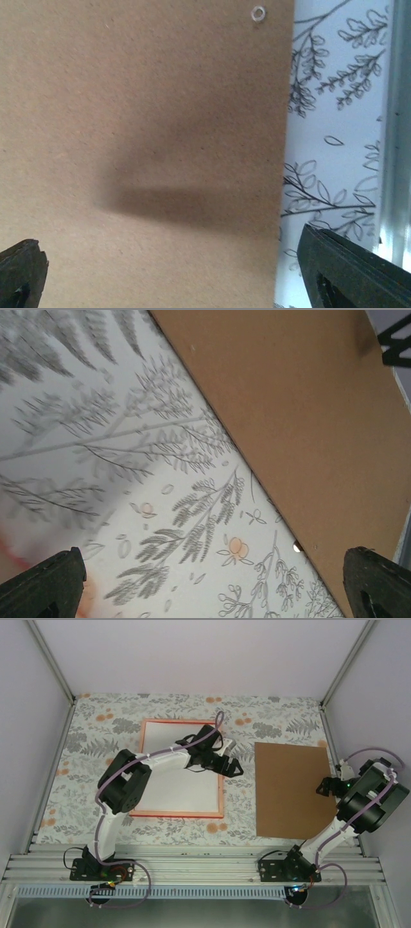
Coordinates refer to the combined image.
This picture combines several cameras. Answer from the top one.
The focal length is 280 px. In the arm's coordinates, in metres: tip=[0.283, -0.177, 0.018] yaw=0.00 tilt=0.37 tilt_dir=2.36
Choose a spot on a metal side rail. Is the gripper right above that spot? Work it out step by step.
Metal side rail: at (408, 128)
Going straight down, the gripper lands at: (182, 236)
Offset right in the picture ≈ 0.068 m
Offset up in the picture ≈ 0.043 m
Picture right, in the arm's axes = (cos(yaw), sin(yaw)) = (cos(0.00), sin(0.00)) = (1.000, 0.000)
Picture up, in the arm's axes = (-sin(yaw), cos(yaw)) = (0.000, 1.000)
Move = offset right × picture right + offset up × picture up = 0.068 × (1.000, 0.000) + 0.043 × (0.000, 1.000) = (0.068, 0.043) m
Goal = tip + move = (0.283, -0.177) + (0.068, 0.043) = (0.351, -0.134) m
Distance to move = √(0.068² + 0.043²) = 0.080 m
Lined up (within 0.02 m)? 0.080 ≥ 0.02, so no
